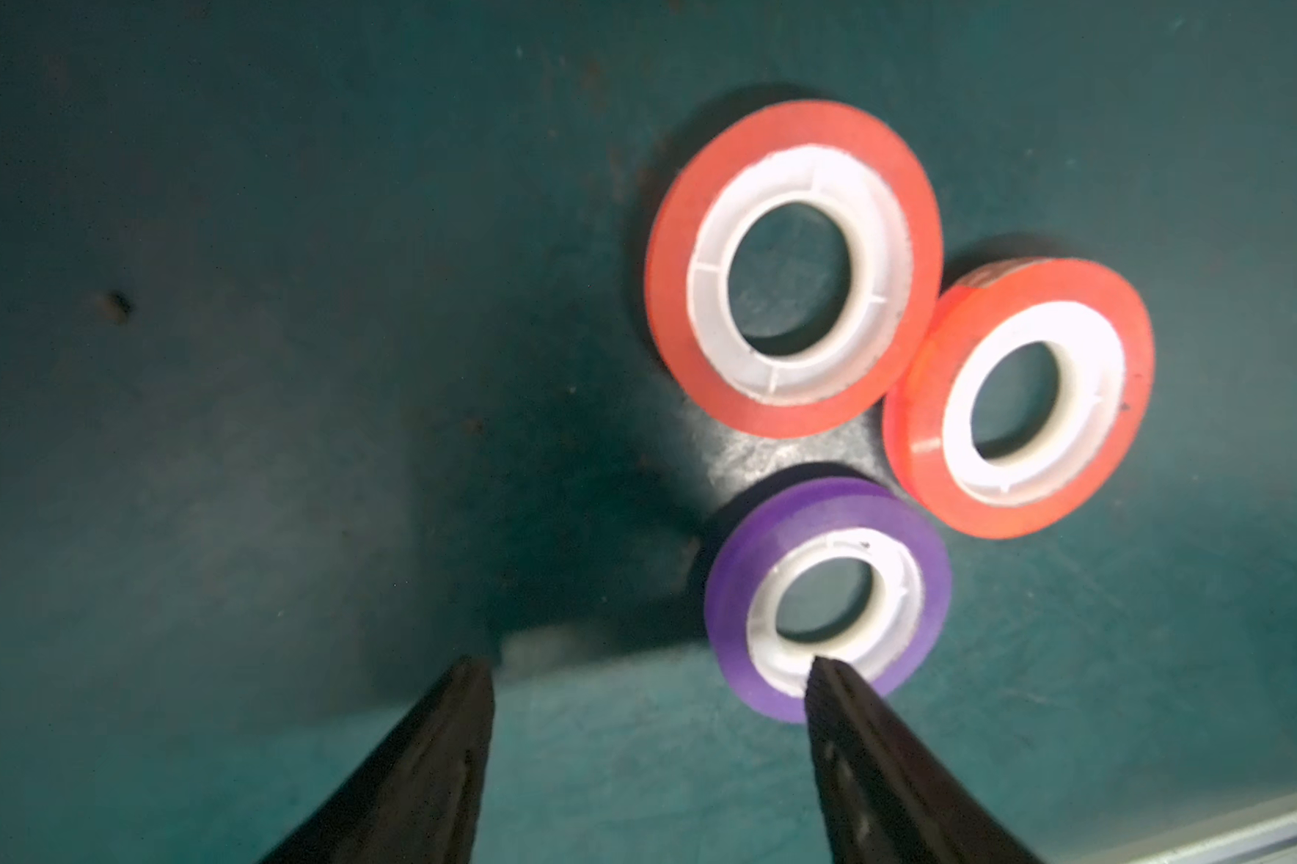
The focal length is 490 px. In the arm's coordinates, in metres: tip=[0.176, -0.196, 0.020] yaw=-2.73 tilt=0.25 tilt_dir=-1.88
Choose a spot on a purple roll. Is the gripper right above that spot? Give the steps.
Purple roll: pixel (739, 576)
Spot straight below the gripper: (644, 650)
Offset right in the picture ≈ 0.018 m
Offset up in the picture ≈ 0.019 m
Picture right, in the arm's axes = (cos(yaw), sin(yaw)) = (cos(-2.73), sin(-2.73)) = (-0.916, -0.400)
Picture up, in the arm's axes = (-sin(yaw), cos(yaw)) = (0.400, -0.916)
Move = offset right × picture right + offset up × picture up = 0.018 × (-0.916, -0.400) + 0.019 × (0.400, -0.916) = (-0.009, -0.025) m
New position = tip + move = (0.176, -0.196) + (-0.009, -0.025) = (0.167, -0.221) m
Length of the move = √((-0.009)² + (-0.025)²) = 0.027 m
Lined up (within 0.02 m)? 0.027 ≥ 0.02, so no
